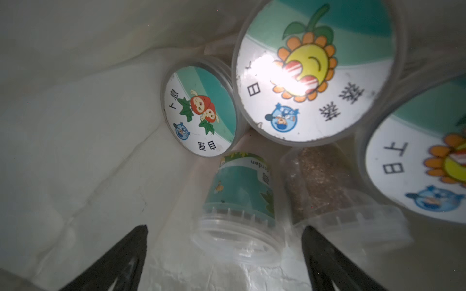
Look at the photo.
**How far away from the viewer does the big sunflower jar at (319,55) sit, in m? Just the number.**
0.083

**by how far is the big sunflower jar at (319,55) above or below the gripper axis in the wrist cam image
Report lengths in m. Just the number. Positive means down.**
-0.088

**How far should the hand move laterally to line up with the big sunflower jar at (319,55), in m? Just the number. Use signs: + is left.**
-0.046

